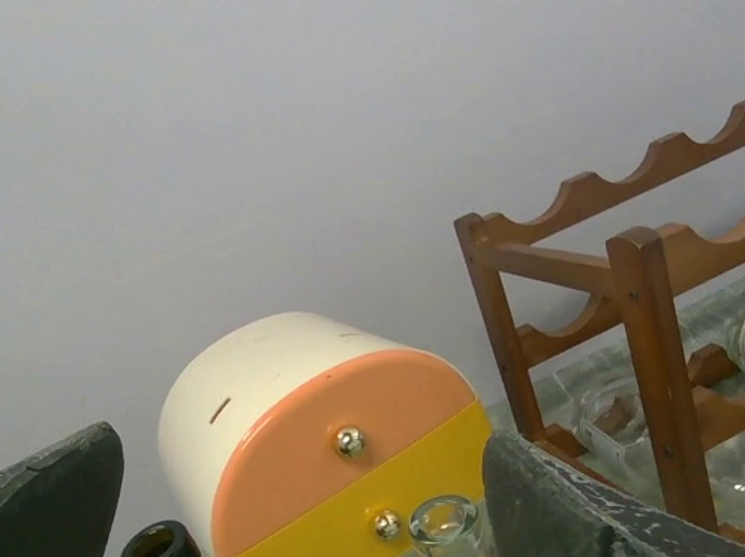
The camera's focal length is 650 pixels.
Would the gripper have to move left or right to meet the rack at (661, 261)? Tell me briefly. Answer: In the photo, the rack at (661, 261) is found to the right of the gripper.
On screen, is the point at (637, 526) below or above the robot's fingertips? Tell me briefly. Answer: The point at (637, 526) appears below the robot's fingertips in the shot.
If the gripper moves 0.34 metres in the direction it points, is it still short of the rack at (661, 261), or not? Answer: no
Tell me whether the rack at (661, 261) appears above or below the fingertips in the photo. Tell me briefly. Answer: The rack at (661, 261) appears above the fingertips in the photo.
